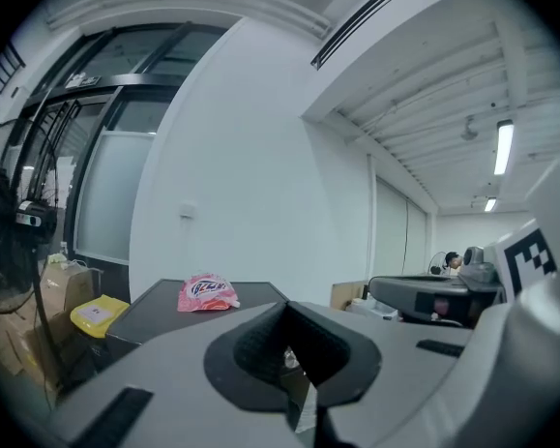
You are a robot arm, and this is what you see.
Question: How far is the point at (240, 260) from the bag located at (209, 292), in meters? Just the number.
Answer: 0.535

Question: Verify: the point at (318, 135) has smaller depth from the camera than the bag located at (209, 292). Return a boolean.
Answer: False

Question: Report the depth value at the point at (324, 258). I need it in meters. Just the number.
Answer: 1.308

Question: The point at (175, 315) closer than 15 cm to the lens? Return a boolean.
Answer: False

